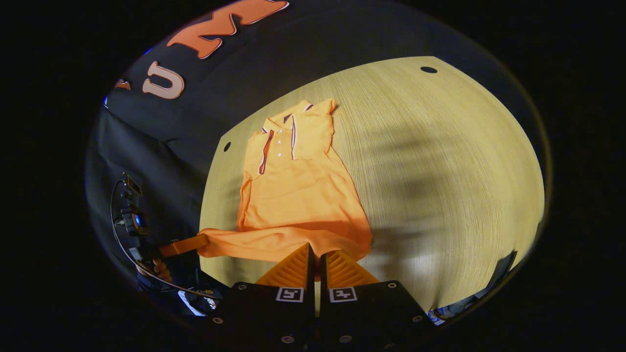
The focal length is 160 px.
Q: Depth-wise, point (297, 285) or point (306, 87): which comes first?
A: Point (297, 285)
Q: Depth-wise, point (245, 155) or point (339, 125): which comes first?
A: Point (339, 125)
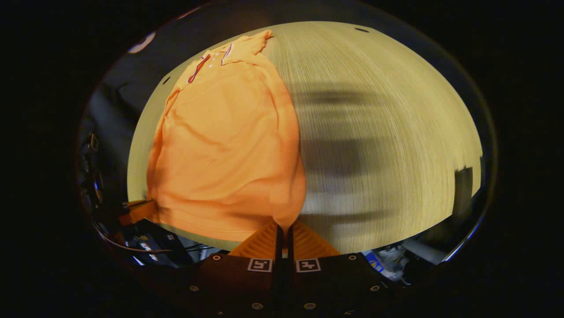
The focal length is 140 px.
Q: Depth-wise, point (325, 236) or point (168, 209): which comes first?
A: Point (325, 236)
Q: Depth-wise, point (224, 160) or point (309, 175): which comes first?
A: Point (309, 175)
